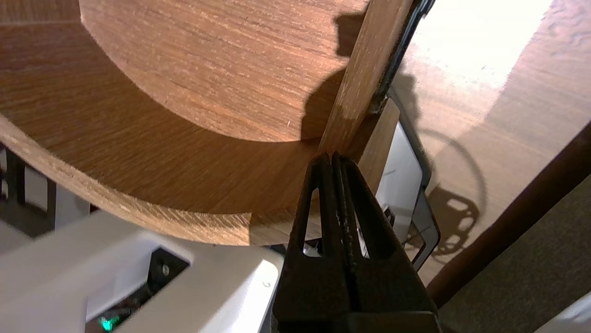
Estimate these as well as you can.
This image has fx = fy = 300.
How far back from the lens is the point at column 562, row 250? I'd say 46.6cm.
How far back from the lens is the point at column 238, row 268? I'd say 27.4cm.
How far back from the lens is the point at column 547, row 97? I'd say 54.5cm.
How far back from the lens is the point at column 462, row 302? I'd say 66.2cm.
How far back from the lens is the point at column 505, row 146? I'd say 61.5cm.
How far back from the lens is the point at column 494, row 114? I'd say 59.5cm.
